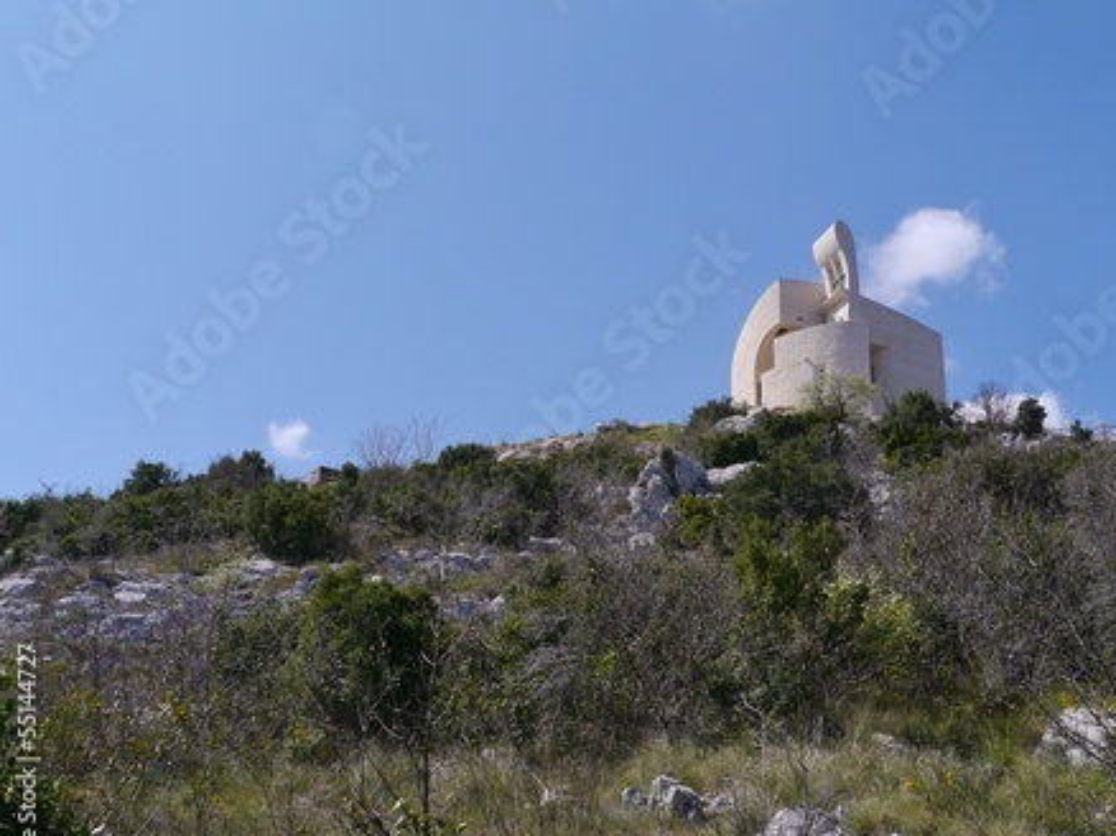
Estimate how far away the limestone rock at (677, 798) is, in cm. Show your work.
Edges: (648, 793), (706, 816)
Actual size ≈ 37.5 cm
Size in the image = √((706 − 648)² + (816 − 793)²) = 62 px
Focal length ≈ 1090 px
Distance from the camera = focal length × actual size / size in the image = 1090 × 37.5 / 62 = 659.3 cm
